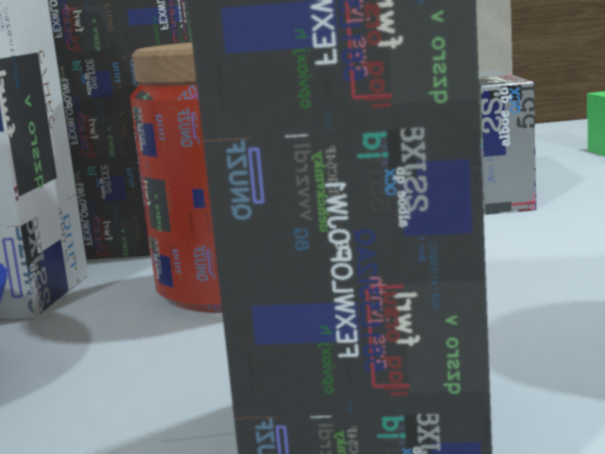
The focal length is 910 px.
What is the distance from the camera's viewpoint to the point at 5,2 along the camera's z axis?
0.405 meters

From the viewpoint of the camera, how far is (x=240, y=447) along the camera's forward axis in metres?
0.226

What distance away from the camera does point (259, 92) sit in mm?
203

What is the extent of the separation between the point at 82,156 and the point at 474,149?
0.339 m

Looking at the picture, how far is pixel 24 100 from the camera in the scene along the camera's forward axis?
0.419m

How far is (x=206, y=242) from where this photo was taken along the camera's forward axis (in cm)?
39.3

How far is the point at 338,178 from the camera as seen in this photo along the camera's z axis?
20.6cm

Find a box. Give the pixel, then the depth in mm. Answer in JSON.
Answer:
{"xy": [508, 143], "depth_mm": 526}

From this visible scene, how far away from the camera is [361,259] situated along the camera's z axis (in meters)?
0.210

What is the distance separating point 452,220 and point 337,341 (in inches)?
1.57

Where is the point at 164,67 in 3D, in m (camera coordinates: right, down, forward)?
(-0.057, -0.066, 0.382)

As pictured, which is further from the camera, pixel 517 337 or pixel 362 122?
pixel 517 337

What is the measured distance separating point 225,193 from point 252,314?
30 mm

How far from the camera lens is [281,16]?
19.8 cm

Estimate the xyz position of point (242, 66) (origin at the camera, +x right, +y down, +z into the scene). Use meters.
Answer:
(-0.013, -0.035, 0.202)

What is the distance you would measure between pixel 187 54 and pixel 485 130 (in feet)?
0.698

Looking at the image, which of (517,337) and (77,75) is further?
(77,75)
